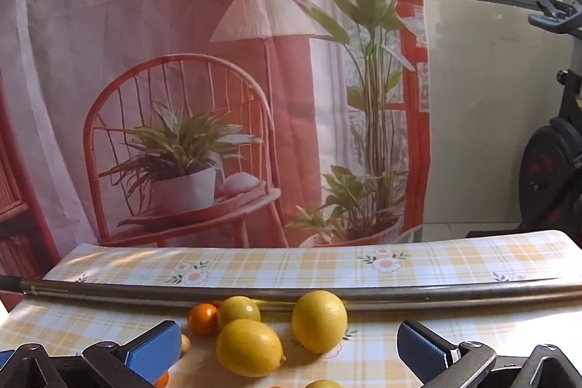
distance from camera to the exercise bike at (565, 192) (millimetres) = 844
camera range to the lemon at (319, 316) (millimetres) = 322
true width of the lemon at (319, 316) (millimetres) = 57
